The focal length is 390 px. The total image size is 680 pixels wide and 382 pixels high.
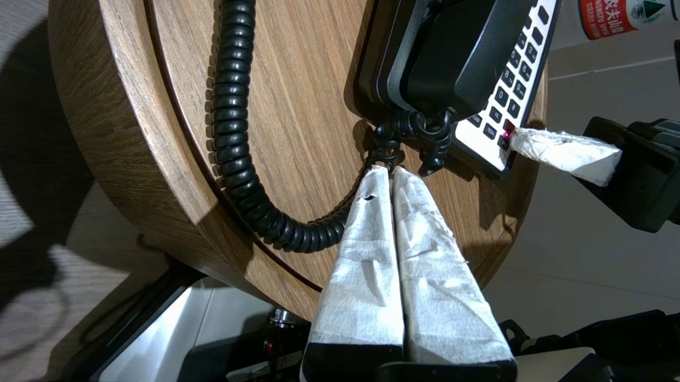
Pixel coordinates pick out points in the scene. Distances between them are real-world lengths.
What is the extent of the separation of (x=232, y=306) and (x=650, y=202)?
1.427 ft

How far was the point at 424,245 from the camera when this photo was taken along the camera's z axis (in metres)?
0.09

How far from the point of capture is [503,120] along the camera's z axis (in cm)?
27.4

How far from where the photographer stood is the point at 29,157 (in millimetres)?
628

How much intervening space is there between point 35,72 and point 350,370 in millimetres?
773

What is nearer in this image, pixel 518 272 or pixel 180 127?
pixel 180 127

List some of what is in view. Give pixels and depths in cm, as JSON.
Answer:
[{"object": "handset", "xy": [471, 45], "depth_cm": 19.2}]

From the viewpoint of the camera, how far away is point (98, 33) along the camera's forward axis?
0.487ft

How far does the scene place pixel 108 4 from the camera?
141mm

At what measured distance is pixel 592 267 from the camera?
2.957 ft

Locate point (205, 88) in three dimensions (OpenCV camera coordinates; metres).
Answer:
(-0.059, -0.045, 0.172)

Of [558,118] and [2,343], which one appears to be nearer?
[2,343]

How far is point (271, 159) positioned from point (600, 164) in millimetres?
227

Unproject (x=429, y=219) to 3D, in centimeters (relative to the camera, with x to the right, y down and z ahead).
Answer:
(2.3, 0.8, 10.1)

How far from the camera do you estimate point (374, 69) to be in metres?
0.21

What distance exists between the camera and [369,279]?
83 millimetres

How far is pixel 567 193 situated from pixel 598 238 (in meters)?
0.13

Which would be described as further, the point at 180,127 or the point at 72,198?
the point at 72,198
